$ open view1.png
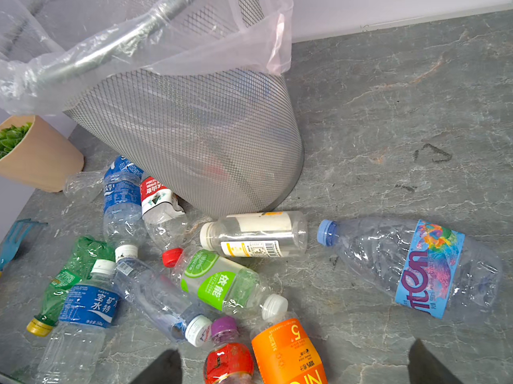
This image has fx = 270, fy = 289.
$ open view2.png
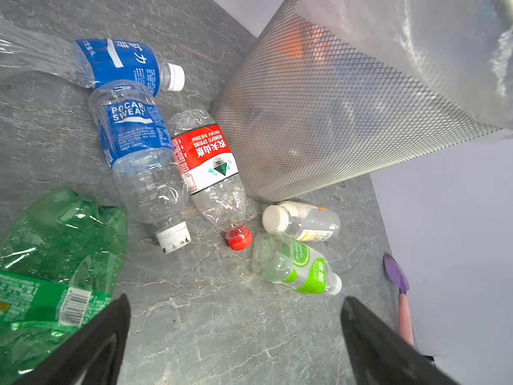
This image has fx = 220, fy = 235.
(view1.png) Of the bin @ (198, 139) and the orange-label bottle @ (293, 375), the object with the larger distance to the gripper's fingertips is the bin.
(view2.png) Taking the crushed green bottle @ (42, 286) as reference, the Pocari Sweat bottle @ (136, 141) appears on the right side in the photo.
